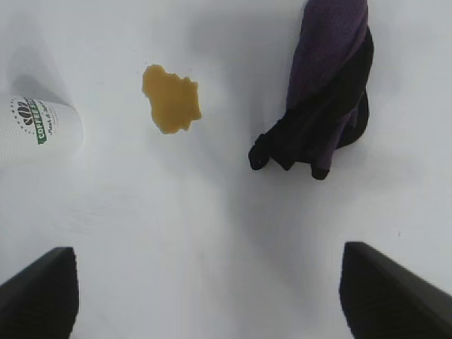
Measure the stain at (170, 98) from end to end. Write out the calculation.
Real size ≈ 5.2 cm
Endpoints: (168, 73), (174, 131)
Size in pixels = √((174 - 168)² + (131 - 73)²) = 58 px
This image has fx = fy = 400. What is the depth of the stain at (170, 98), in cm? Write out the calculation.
Distance from the camera = focal length · real size / size in pixels = 400 · 5.2 / 58 = 35.9 cm
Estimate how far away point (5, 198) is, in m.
0.524
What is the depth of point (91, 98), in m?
0.421
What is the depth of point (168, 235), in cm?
37.5
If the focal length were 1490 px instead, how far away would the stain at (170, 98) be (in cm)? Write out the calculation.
Distance from the camera = focal length · real size / size in pixels = 1490 · 5.2 / 58 = 133.6 cm
